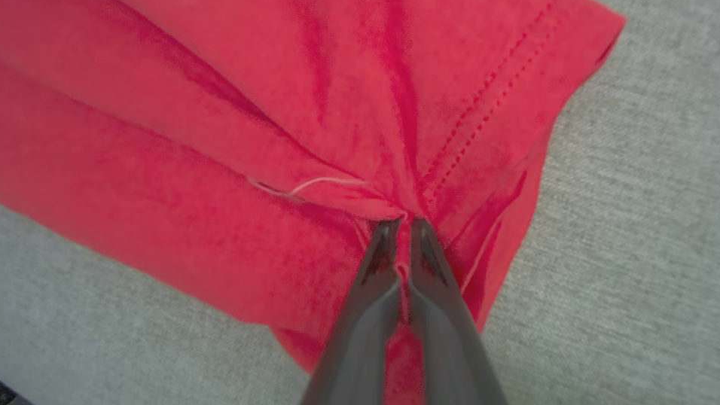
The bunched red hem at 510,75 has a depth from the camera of 89 millimetres.
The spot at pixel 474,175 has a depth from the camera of 93 millimetres.
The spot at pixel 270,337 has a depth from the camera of 120 millimetres.
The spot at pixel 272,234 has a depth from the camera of 113 millimetres.
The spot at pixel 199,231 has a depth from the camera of 118 millimetres.
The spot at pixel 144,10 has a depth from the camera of 112 millimetres.
